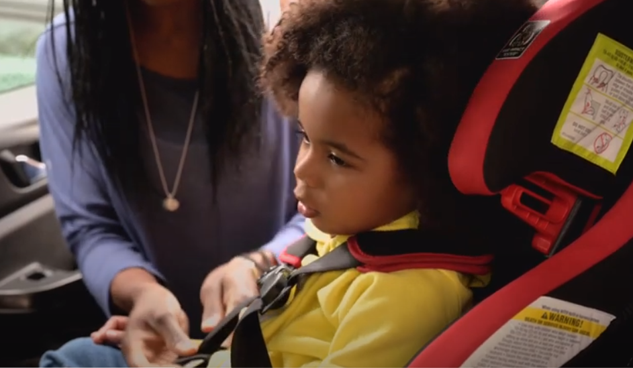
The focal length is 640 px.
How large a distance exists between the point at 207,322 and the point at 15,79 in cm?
70

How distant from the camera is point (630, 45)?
0.58 meters

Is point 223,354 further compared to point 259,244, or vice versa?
point 259,244

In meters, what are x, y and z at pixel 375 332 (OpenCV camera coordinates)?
(0.06, 0.14, 0.60)

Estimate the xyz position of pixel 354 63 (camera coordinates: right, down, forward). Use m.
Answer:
(0.04, -0.11, 0.60)

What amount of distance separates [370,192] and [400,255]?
0.23ft

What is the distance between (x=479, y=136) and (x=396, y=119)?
0.09 meters

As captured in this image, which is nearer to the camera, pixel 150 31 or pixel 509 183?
pixel 509 183

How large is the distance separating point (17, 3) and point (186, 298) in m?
0.66

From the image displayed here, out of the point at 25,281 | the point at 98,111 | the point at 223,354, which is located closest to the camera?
the point at 223,354

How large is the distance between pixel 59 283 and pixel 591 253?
0.89 m

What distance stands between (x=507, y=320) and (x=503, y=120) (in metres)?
0.18

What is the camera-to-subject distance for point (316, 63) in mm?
639

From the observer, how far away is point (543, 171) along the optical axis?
57cm

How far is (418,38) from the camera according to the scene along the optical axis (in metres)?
0.60

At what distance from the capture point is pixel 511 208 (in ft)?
1.91

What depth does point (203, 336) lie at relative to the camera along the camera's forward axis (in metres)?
0.95

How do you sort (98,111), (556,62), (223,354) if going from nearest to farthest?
(556,62), (223,354), (98,111)

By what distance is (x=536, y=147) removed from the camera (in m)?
0.56

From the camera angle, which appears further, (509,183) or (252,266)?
(252,266)

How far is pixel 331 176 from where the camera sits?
0.64 metres

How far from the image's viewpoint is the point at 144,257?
0.96 meters

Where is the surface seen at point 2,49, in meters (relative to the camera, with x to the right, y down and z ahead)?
(-0.61, -0.26, 1.23)
